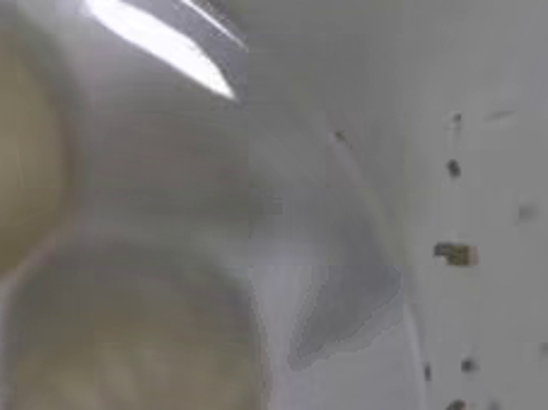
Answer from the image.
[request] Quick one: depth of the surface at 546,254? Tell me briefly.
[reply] Around 0.302 m.
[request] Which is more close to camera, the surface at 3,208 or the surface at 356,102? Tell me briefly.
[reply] Going with the surface at 3,208.
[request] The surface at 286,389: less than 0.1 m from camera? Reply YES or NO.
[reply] NO
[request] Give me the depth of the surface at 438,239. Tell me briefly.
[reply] Estimated at 0.288 m.
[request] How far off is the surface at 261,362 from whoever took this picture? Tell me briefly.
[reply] Maybe 0.256 m.
